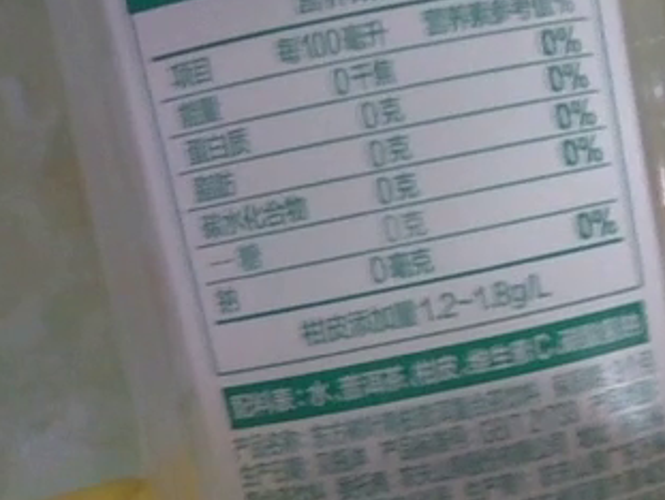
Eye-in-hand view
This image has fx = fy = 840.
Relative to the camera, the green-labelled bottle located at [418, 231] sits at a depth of 0.070 metres.
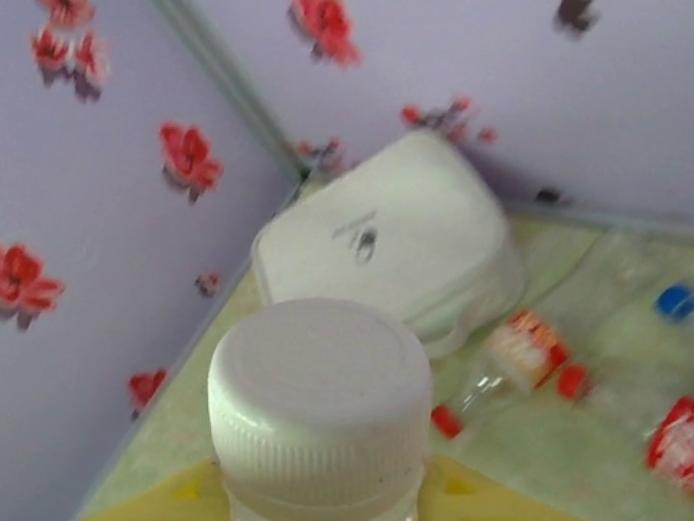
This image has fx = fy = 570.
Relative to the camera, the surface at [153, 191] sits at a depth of 0.743 metres.
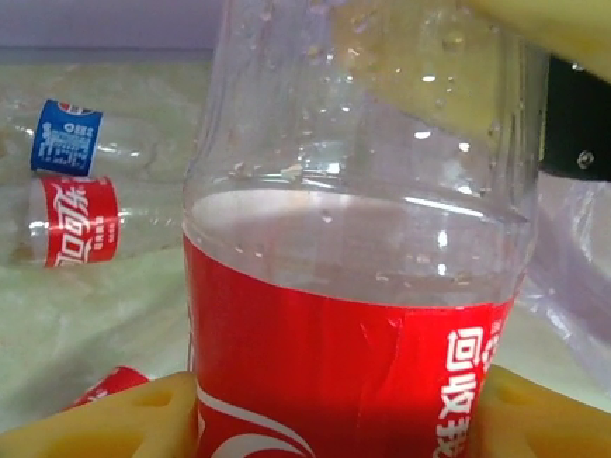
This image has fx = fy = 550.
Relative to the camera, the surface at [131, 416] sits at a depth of 0.073 metres.
